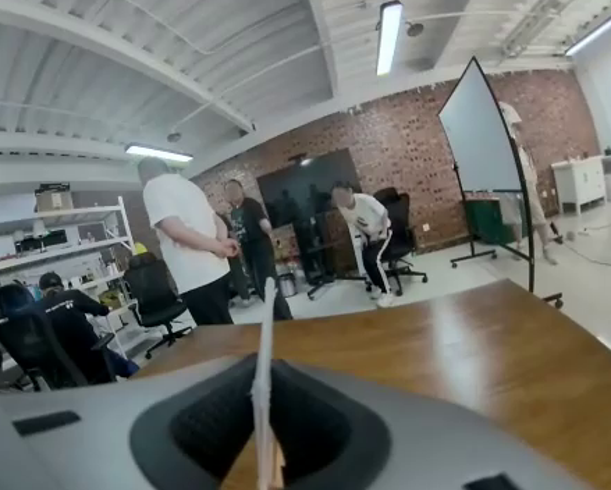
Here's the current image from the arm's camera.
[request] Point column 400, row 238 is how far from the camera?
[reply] 2417 millimetres
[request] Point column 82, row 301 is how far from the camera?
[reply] 922 millimetres
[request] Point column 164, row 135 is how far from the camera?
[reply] 2603 millimetres
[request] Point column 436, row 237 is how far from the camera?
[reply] 3111 millimetres
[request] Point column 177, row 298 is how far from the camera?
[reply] 2209 millimetres
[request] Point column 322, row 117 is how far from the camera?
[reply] 3124 millimetres
